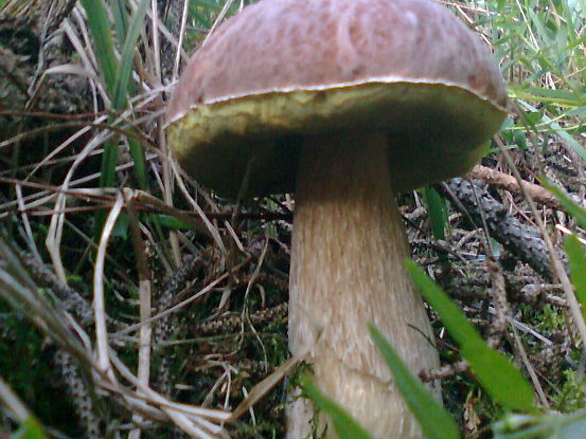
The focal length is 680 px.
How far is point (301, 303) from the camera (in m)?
0.245
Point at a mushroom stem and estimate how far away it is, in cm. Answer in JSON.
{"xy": [354, 298], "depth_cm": 24.1}
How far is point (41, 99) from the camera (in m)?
0.267
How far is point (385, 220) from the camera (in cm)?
25.7
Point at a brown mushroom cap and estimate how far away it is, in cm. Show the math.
Location: (334, 89)
Opposite edges: (169, 105), (499, 73)
Apparent span = sqrt((499 - 169)^2 + (105 - 73)^2) = 332 px
Actual span ≈ 10.1 cm
Distance = focal length * actual span / apparent span = 680 * 10.1 / 332 = 20.7 cm
